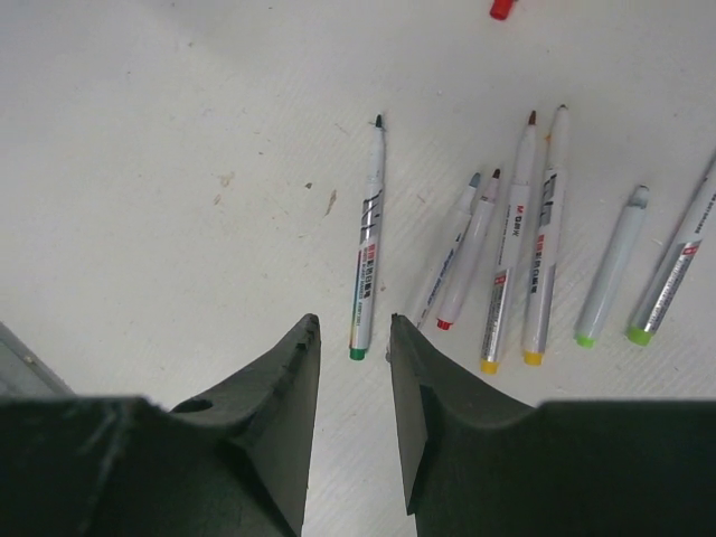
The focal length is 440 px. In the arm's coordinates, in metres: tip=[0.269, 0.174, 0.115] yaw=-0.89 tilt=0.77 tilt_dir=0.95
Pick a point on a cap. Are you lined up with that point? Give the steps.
Cap: at (638, 336)
Where the gripper would land if it went straight down: (401, 278)
Offset right in the image ~ 0.118 m
Offset up in the image ~ -0.022 m
Image right, in the arm's axes = (cos(yaw), sin(yaw)) = (cos(-0.89), sin(-0.89)) = (0.629, -0.777)
Image up, in the arm's axes = (-sin(yaw), cos(yaw)) = (0.777, 0.629)
Move = offset right * image right + offset up * image up = 0.118 * (0.629, -0.777) + (-0.022) * (0.777, 0.629) = (0.057, -0.106) m
Target = tip + move = (0.269, 0.174) + (0.057, -0.106) = (0.326, 0.068) m
Distance to move = sqrt(0.057**2 + (-0.106)**2) = 0.120 m
Lined up (within 0.02 m)? 0.120 >= 0.02, so no
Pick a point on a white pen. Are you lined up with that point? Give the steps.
White pen: at (508, 256)
Where the gripper would land if it went straight down: (401, 278)
Offset right in the image ~ 0.055 m
Offset up in the image ~ 0.014 m
Image right, in the arm's axes = (cos(yaw), sin(yaw)) = (cos(-0.89), sin(-0.89)) = (0.629, -0.777)
Image up, in the arm's axes = (-sin(yaw), cos(yaw)) = (0.777, 0.629)
Move = offset right * image right + offset up * image up = 0.055 * (0.629, -0.777) + 0.014 * (0.777, 0.629) = (0.045, -0.034) m
Target = tip + move = (0.269, 0.174) + (0.045, -0.034) = (0.314, 0.140) m
Distance to move = sqrt(0.045**2 + (-0.034)**2) = 0.056 m
Lined up (within 0.02 m)? 0.056 >= 0.02, so no
